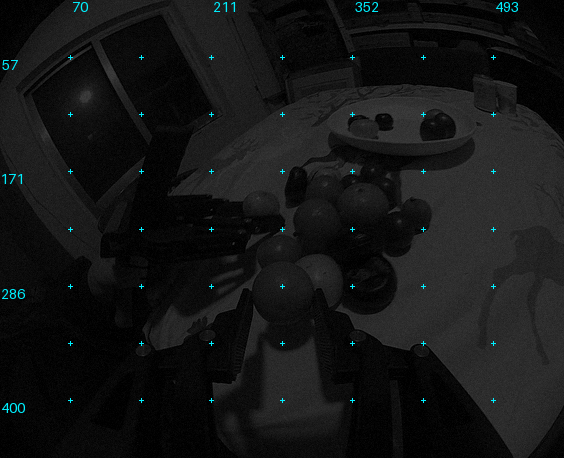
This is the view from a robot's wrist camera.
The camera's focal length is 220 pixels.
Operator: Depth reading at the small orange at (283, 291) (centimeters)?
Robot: 10.5 cm
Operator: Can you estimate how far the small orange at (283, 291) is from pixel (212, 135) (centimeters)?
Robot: 149.9 cm
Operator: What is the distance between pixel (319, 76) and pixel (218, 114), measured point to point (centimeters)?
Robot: 78.9 cm
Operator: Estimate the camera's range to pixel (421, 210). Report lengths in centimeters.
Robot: 15.6 cm
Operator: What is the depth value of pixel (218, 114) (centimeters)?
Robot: 134.8 cm
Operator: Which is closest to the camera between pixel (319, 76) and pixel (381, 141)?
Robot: pixel (381, 141)
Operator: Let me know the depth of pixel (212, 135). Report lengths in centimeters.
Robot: 131.0 cm
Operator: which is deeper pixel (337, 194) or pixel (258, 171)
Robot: pixel (258, 171)
